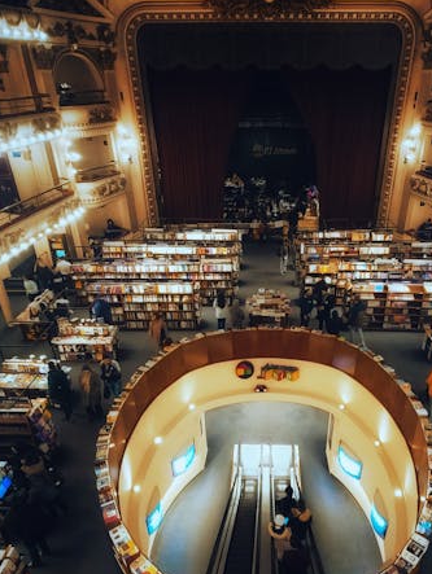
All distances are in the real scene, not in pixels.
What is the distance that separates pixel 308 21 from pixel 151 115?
21.2 feet

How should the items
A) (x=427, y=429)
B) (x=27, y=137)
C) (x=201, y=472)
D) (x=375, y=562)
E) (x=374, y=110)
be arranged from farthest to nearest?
(x=374, y=110) → (x=27, y=137) → (x=201, y=472) → (x=375, y=562) → (x=427, y=429)

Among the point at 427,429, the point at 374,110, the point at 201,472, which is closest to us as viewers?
the point at 427,429

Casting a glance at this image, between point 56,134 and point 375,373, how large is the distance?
476 inches

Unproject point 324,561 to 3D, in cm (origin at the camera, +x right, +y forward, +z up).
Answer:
(221, 849, -561)

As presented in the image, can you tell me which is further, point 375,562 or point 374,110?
point 374,110

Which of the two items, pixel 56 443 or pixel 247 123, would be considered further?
pixel 247 123

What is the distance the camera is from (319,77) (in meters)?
18.0

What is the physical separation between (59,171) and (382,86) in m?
11.9

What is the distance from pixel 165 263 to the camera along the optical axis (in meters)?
13.7

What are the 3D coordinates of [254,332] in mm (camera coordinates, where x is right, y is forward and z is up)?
(940, 10837, -1119)

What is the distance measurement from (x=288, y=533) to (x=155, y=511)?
311 centimetres

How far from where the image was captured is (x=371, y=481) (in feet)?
30.8

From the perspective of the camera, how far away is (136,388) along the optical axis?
8.91 m

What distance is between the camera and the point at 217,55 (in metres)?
17.5

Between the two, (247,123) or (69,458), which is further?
(247,123)

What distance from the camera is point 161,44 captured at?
17.8 m

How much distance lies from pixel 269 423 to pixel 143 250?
6.74 m

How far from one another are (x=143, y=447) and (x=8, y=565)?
3.49m

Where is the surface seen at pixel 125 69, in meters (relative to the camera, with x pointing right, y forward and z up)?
(-3.10, 18.25, 7.51)

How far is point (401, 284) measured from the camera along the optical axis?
12.3 metres

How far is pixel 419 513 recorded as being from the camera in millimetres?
5990

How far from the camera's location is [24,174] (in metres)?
16.4
